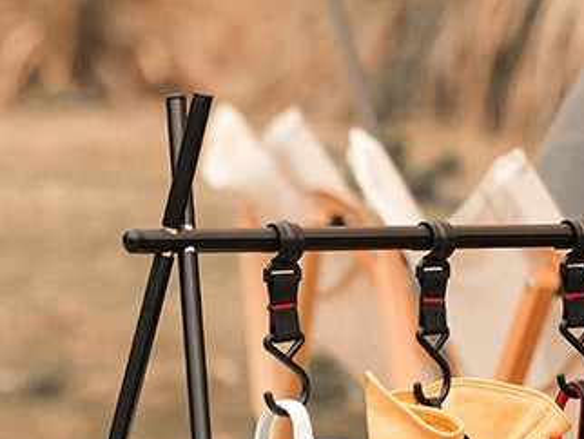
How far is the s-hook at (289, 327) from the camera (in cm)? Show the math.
Edges: (289, 224), (296, 399)
Actual size ≈ 11.5 cm
Apparent size = √((296 - 289)² + (399 - 224)²) = 175 px
Focal length ≈ 5260 px
Depth = focal length · actual size / apparent size = 5260 · 11.5 / 175 = 345.7 cm
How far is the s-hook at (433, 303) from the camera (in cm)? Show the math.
Edges: (436, 221), (432, 407)
Actual size ≈ 12.4 cm
Apparent size = √((436 - 432)² + (407 - 221)²) = 186 px
Depth = focal length · actual size / apparent size = 5260 · 12.4 / 186 = 350.7 cm
